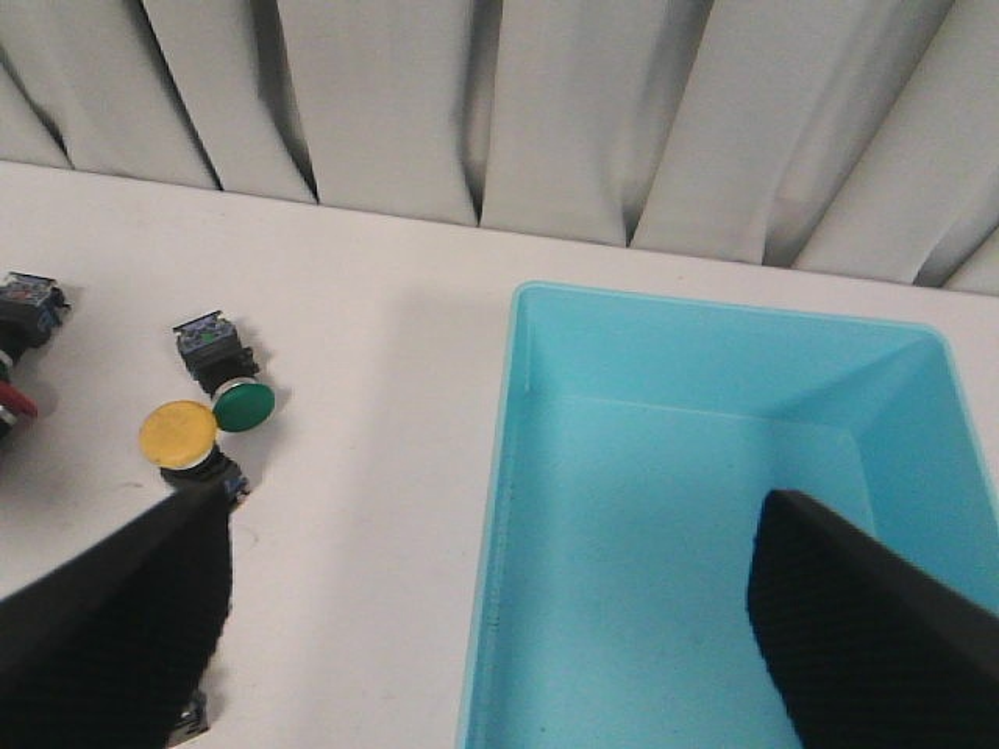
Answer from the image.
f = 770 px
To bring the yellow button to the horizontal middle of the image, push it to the right.
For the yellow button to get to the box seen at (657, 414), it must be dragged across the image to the right.
